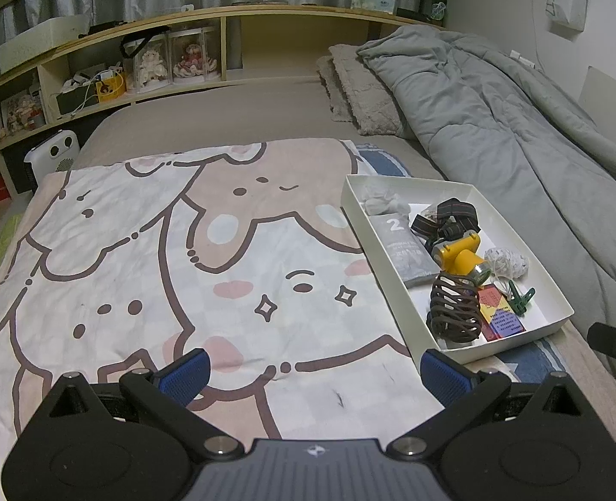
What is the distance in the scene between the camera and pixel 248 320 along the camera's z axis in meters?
0.349

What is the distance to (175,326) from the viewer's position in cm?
32.9

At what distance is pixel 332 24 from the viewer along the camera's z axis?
1.121 meters

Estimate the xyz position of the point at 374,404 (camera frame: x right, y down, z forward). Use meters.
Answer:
(0.065, 0.149, 0.282)

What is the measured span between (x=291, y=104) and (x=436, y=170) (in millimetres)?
481

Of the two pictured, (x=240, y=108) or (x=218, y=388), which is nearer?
(x=218, y=388)

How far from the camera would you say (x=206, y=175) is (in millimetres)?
561

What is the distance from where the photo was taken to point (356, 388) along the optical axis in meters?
0.294

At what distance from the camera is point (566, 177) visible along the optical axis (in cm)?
42.7

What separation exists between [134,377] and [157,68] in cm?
123.3

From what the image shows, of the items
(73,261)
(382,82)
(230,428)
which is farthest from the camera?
(382,82)

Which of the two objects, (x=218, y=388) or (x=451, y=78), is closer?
(x=218, y=388)

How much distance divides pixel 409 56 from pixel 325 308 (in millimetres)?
740

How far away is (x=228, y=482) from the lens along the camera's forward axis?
4.6cm

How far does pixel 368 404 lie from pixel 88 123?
1.249 meters

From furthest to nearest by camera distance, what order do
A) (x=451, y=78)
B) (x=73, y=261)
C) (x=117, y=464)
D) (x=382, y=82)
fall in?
1. (x=382, y=82)
2. (x=451, y=78)
3. (x=73, y=261)
4. (x=117, y=464)

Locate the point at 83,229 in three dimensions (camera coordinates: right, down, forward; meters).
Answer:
(-0.372, -0.043, 0.435)

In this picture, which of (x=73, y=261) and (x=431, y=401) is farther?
(x=73, y=261)

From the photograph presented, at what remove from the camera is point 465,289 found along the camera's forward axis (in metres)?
0.337

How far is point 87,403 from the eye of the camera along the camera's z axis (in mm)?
64

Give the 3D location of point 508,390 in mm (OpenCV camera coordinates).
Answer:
(60, 41, 75)

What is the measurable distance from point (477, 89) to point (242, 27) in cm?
93.3

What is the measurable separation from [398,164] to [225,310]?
0.464 metres
